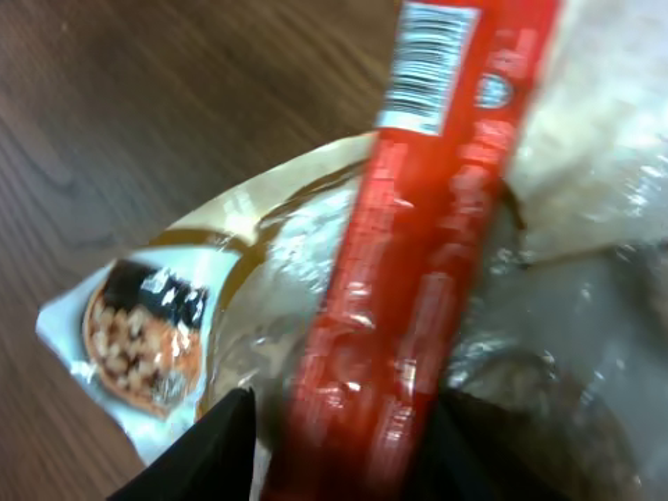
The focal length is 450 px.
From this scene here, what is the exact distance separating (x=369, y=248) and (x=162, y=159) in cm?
11.5

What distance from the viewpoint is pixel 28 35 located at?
0.763 ft

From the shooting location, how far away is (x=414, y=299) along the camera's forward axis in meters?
0.089

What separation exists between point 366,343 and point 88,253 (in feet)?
0.484

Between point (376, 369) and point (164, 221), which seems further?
point (164, 221)

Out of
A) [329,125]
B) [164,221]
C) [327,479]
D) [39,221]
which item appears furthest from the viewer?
[39,221]

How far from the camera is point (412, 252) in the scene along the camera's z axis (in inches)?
3.57

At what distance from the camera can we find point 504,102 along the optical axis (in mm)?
94

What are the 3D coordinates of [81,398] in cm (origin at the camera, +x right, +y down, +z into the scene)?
(-9.9, 5.8, 17.9)

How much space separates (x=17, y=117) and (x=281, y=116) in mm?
162

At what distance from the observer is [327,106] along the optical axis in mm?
143

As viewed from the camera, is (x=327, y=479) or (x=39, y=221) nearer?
(x=327, y=479)

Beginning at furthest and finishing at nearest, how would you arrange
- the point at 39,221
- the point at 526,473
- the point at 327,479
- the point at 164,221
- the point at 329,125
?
the point at 39,221, the point at 164,221, the point at 329,125, the point at 327,479, the point at 526,473

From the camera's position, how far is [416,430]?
0.280 ft

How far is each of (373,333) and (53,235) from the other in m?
0.174

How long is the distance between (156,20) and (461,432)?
0.193m

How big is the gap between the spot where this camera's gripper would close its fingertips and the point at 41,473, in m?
0.160

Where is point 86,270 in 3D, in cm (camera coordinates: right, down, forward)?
(-10.1, 0.8, 18.7)

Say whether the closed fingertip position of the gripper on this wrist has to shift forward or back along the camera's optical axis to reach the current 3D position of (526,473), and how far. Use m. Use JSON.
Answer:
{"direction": "back", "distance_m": 0.034}

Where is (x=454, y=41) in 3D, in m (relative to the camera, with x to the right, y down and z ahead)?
(0.026, -0.045, 0.096)

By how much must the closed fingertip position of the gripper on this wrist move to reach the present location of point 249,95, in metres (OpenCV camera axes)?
(-0.032, -0.089, 0.063)

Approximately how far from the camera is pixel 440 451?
82mm

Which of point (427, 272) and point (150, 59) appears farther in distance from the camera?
point (150, 59)

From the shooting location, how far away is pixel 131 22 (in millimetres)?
194

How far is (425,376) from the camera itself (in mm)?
87

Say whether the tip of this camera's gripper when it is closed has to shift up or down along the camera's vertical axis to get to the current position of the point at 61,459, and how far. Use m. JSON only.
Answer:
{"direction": "down", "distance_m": 0.048}
